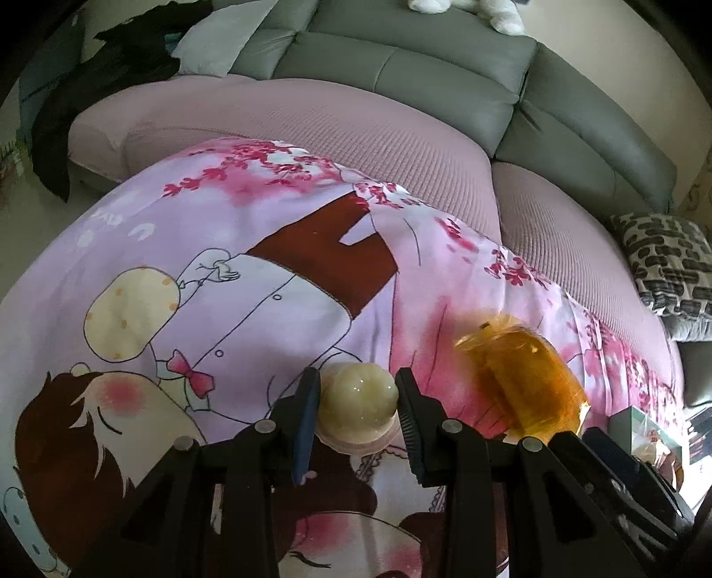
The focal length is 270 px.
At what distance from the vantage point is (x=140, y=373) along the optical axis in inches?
4.00

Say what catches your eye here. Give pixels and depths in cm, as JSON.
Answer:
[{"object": "orange snack", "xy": [525, 378], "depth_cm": 12.9}, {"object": "printed pink cloth", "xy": [222, 231], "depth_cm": 16.3}, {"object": "pale cream jelly cup", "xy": [356, 405], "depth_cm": 10.0}]

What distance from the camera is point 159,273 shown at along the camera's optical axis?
132 millimetres

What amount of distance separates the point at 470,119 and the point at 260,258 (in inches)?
30.77

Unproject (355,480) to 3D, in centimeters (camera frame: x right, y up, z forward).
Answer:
(0.0, -8.2, 11.1)

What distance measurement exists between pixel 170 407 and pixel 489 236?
1.226 ft

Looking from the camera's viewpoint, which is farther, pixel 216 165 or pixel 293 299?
pixel 216 165

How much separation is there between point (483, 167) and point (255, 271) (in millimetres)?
571

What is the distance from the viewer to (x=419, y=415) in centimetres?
8.6

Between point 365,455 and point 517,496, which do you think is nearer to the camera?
point 517,496

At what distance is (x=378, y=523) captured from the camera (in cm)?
10.0

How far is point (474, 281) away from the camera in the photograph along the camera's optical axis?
0.21 m

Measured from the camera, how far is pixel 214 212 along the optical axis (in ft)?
0.57

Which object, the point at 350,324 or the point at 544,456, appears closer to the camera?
the point at 544,456

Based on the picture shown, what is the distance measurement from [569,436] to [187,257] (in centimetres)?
23.9

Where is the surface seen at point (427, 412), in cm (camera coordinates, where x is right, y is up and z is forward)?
(2.5, -3.7, 8.7)

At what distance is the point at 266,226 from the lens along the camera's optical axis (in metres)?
0.18

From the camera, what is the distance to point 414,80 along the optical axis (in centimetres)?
57.2
